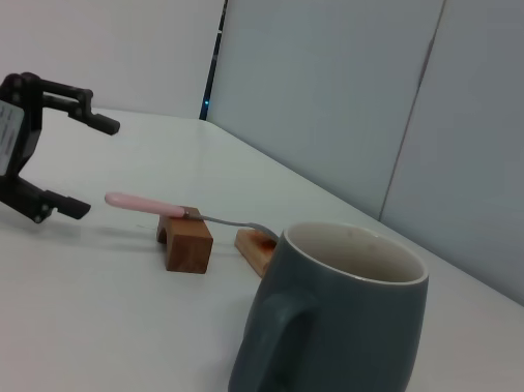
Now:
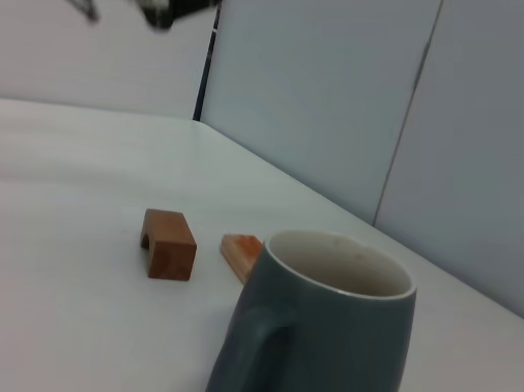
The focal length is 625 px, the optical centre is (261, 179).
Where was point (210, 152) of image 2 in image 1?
[218, 151]
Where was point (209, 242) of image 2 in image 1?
[223, 237]
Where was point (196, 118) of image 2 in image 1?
[202, 117]
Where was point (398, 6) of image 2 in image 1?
[401, 5]
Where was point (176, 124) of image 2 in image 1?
[183, 124]
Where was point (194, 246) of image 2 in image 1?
[210, 240]
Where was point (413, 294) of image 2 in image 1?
[426, 280]
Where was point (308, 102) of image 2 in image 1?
[313, 101]
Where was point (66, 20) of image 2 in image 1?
[75, 23]
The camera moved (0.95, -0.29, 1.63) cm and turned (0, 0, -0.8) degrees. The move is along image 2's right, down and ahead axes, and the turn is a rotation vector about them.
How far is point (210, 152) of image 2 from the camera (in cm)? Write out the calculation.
Same point in image 1: (218, 151)
Lens distortion: small
Without the rotation = (218, 151) rotated by (0, 0, 0.8) degrees = (218, 150)
Parallax in x = 218 - 210 = 8 px, too small to triangulate
Estimated depth ≈ 80.5 cm
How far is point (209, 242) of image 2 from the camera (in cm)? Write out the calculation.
Same point in image 1: (223, 237)
Lens distortion: small
Without the rotation = (223, 237) rotated by (0, 0, 0.8) degrees = (222, 236)
Parallax in x = 222 - 209 = 13 px
Pixels from centre = 222 - 261 = -39 px
Depth = (focal length × move right - pixels from centre × move ahead) / parallax = (625 × 0.95 - (-39) × 1.63) / 13 = (593.75 - (-63.57)) / 13 = 657.32 / 13 = 50.6 cm
